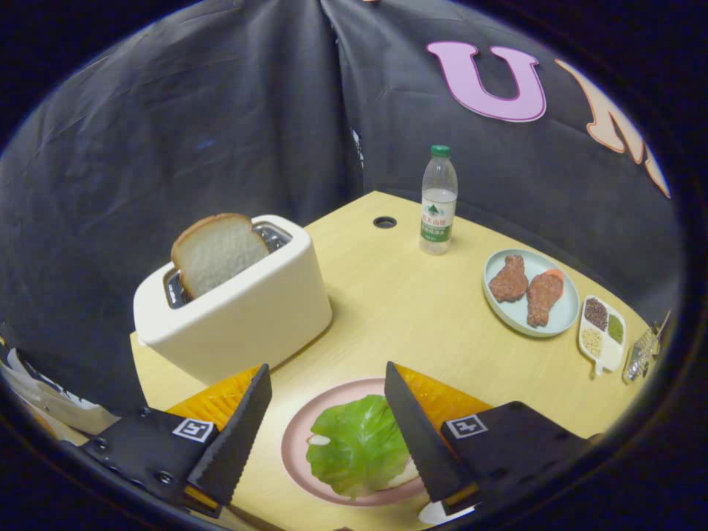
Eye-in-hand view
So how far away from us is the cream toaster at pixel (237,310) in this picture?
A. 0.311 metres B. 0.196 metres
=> B
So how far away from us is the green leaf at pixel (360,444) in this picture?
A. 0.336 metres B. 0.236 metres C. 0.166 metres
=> C
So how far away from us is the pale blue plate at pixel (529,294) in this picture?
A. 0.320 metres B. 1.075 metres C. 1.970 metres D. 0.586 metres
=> A
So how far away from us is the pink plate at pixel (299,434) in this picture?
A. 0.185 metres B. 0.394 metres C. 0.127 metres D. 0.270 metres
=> A
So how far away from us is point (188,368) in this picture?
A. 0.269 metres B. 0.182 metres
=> B
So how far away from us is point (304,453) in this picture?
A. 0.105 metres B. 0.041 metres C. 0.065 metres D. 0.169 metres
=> D
